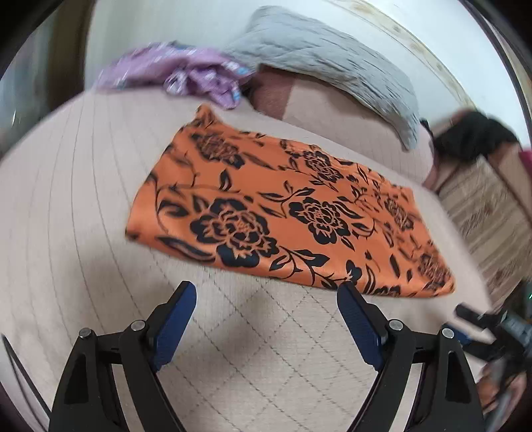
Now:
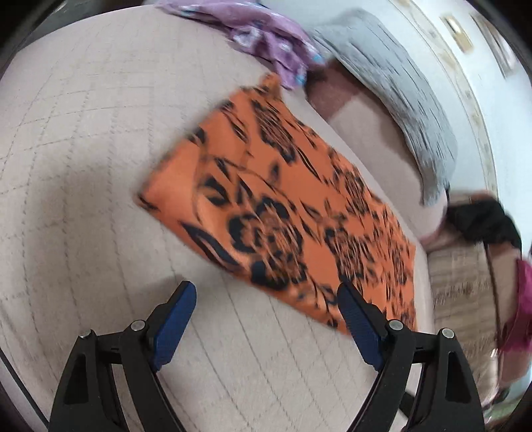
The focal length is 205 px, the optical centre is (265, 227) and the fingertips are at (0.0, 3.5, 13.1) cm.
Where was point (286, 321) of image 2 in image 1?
[279, 294]
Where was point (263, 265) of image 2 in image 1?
[230, 249]
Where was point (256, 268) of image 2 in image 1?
[224, 254]
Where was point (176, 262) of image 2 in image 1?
[166, 270]
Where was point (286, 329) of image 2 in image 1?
[282, 301]
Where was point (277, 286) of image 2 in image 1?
[247, 263]
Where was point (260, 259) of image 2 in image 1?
[226, 246]
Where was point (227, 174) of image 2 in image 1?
[181, 194]
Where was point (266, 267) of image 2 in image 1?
[233, 250]
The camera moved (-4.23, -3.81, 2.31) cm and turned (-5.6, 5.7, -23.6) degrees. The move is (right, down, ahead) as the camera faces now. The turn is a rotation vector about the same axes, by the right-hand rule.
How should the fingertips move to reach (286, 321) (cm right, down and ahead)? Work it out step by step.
Match in image 1: (279, 294)
Lens distortion: too large to triangulate
Depth by eye ≈ 15.1 cm
Right of the camera ≈ 1.6 cm
Down from the camera ≈ 7.5 cm
From the fingertips = (right, down, depth) - fingertips = (1.6, 7.5, 15.1) - (0.0, 3.5, 13.1) = (1.6, 4.0, 2.0) cm
Between the fingers? no
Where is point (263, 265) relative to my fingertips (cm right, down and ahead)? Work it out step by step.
Match in image 1: (230, 249)
Lens distortion: small
Corrected for the turn = (230, 249) rotated by (5.6, -5.7, 23.6) degrees = (207, 209)
Disparity in x = 207 - 263 = -56 px
Pixels from centre = 207 - 265 = -58 px
Depth = (focal length × move right - pixels from centre × move ahead) / disparity = (205 × (-4.23) - (-58) × 2.31) / (-56) = (-867.15 - (-133.98)) / (-56) = -733.17 / (-56) = 13.1 cm
Right of the camera = (x - centre x) × depth / focal length = (263 - 265) × 13.1 / 205 = -0.1 cm
Down from the camera = (y - centre y) × depth / focal length = (265 - 227) × 13.1 / 205 = 2.4 cm
From the fingertips = (right, down, depth) - fingertips = (-0.1, 2.4, 13.1) - (0.0, 3.5, 13.1) = (-0.1, -1.1, 0.0) cm
Between the fingers? yes
